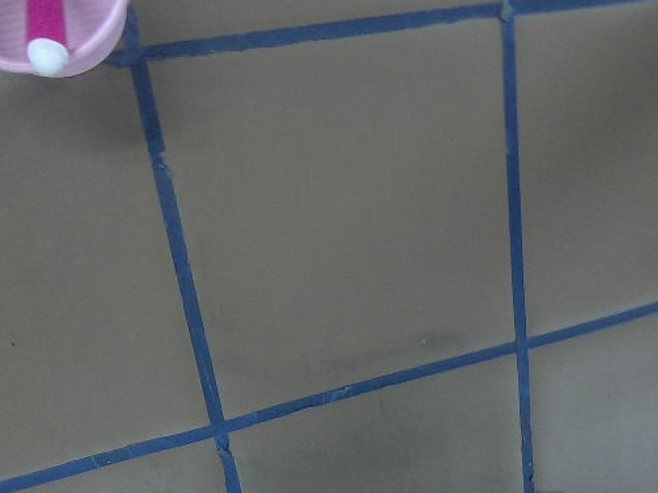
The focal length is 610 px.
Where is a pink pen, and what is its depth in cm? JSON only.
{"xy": [46, 21], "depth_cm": 24.5}
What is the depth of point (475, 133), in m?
0.421
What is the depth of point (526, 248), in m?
0.456
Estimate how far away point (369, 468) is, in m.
0.472
